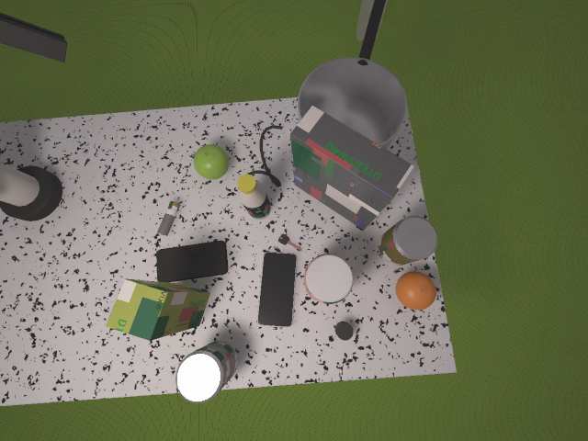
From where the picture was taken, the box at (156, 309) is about 403 mm away.
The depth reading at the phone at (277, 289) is 586 mm.
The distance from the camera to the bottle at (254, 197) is 511 mm.
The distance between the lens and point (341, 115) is 676 mm.
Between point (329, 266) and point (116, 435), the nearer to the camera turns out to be point (329, 266).
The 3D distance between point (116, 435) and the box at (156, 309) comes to 1321 mm.
